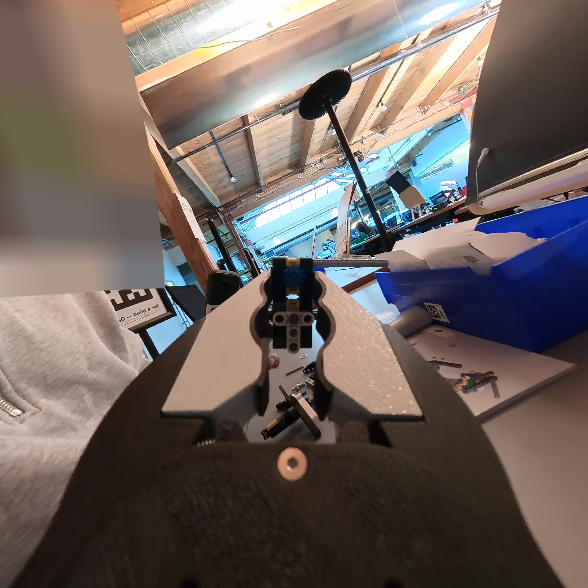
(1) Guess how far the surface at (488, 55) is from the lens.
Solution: The camera is 441 millimeters from the surface at (488, 55).
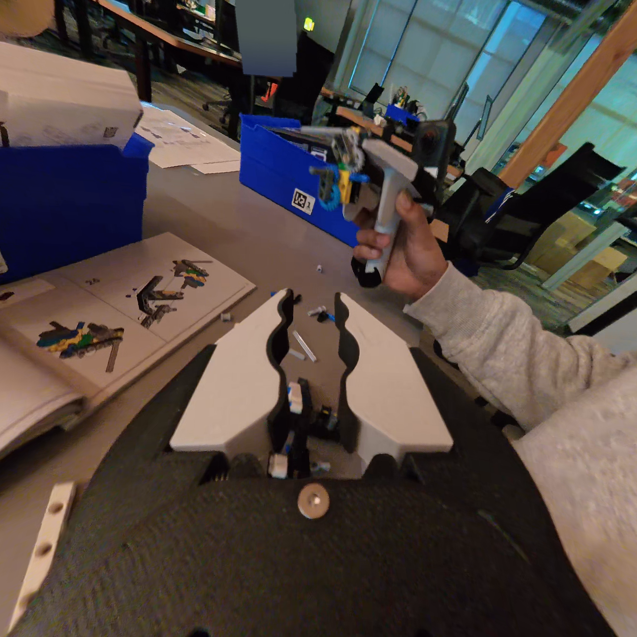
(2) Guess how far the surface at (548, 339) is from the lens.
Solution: The camera is 309 millimeters from the surface at (548, 339).
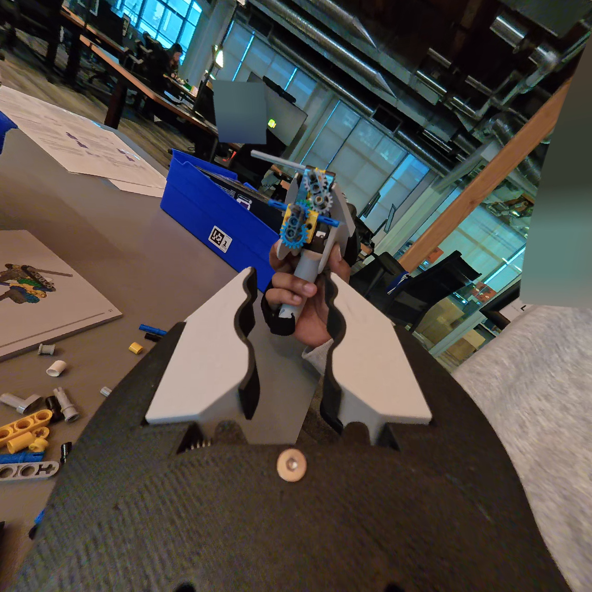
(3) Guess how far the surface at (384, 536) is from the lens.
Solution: The camera is 41 millimeters from the surface at (384, 536).
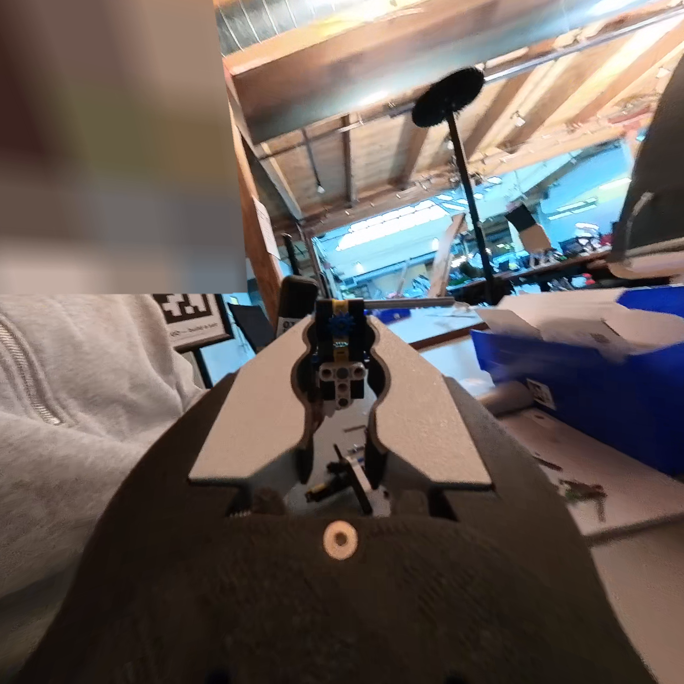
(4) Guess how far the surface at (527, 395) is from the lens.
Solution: The camera is 365 millimeters from the surface at (527, 395).
